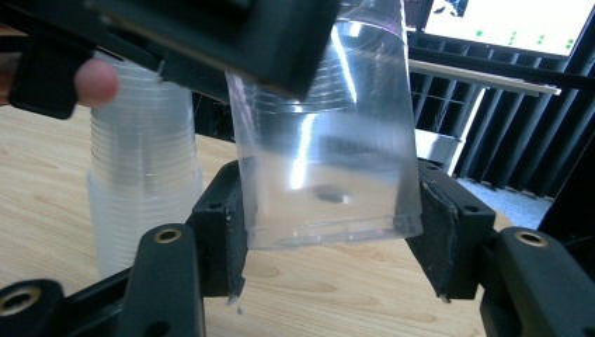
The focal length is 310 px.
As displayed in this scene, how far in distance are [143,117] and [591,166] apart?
1.370 metres

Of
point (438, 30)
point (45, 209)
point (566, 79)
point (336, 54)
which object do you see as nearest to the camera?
point (336, 54)

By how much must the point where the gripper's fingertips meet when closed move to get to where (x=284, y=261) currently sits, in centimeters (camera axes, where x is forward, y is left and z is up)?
(16.8, 2.0, -8.0)

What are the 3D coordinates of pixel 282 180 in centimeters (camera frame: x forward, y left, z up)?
(7.8, 0.4, -0.3)

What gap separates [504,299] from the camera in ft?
0.212

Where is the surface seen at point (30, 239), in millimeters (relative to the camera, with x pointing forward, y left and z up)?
(254, 224, -60)

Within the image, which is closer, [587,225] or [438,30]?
[587,225]

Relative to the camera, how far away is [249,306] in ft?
0.756

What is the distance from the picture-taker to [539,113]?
179.5 cm

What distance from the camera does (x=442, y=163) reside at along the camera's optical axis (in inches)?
65.20

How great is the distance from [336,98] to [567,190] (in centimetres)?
138.4

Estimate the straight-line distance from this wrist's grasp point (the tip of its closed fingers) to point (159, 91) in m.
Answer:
0.108

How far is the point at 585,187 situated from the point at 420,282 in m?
1.165

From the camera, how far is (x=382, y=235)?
0.257 ft

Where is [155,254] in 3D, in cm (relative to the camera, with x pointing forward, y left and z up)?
(6.1, 2.8, -1.7)

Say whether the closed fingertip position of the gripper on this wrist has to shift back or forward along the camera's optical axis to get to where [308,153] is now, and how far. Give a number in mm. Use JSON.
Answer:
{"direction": "back", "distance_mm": 35}

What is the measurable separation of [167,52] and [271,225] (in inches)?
3.14

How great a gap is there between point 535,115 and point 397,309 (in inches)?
82.58

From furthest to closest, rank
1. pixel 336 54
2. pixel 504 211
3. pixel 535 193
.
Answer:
pixel 535 193 → pixel 504 211 → pixel 336 54

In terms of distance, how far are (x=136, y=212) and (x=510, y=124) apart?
7.356ft

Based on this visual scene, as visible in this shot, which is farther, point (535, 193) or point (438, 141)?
point (535, 193)

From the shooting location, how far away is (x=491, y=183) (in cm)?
205.9

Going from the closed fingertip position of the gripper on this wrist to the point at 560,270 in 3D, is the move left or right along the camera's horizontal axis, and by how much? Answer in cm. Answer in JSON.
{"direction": "right", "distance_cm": 4.0}

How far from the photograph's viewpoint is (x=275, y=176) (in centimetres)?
7.8

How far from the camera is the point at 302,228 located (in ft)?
0.255

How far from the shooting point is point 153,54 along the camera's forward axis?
111 millimetres

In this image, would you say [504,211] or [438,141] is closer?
[438,141]
